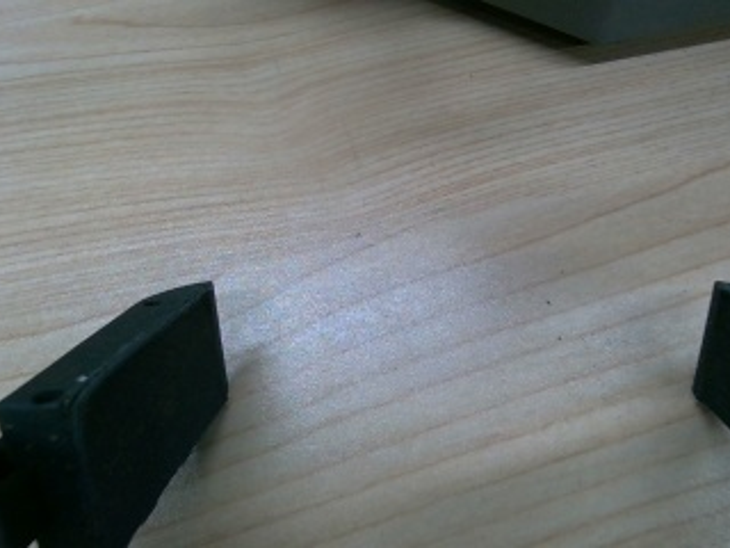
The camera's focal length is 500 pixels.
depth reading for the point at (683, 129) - 12.0 cm
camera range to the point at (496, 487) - 8.7 cm
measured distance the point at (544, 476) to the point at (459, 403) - 2.0 cm
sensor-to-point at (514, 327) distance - 10.0 cm
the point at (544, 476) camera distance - 8.7 cm
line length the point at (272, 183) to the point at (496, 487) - 8.3 cm
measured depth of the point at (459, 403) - 9.5 cm
